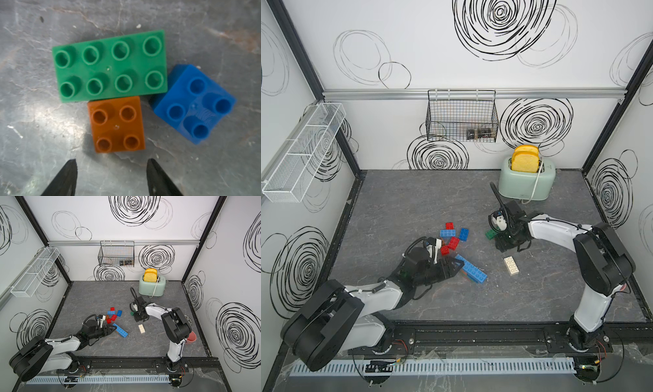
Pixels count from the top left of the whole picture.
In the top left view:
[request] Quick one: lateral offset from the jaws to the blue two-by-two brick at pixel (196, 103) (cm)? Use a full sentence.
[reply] To line the gripper up with the blue two-by-two brick at pixel (196, 103), it needs to move 5 centimeters right.
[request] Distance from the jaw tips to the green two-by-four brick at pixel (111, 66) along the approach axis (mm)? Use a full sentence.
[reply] The green two-by-four brick at pixel (111, 66) lies ahead of the gripper tips, along the gripper axis, by 10 millimeters.
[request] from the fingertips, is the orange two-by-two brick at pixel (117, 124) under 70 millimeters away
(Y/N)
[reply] Y
